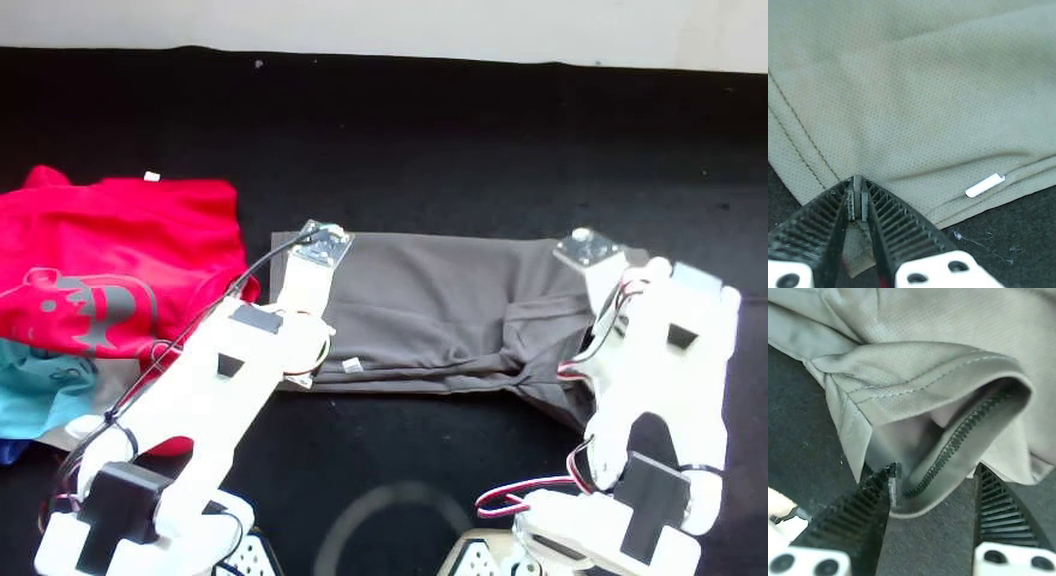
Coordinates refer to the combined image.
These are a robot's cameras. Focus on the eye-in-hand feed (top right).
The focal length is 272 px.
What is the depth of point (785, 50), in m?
0.136
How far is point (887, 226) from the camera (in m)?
0.108
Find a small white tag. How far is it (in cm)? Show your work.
Position in the image: (985, 185)
Opposite edges: (966, 195), (1001, 175)
Span in pixels = sqrt((1001 - 966)**2 + (195 - 175)**2) = 40 px
Real span ~ 2.2 cm
Distance from the camera = focal length * real span / span in pixels = 272 * 2.2 / 40 = 15.0 cm
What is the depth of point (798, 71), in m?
0.137
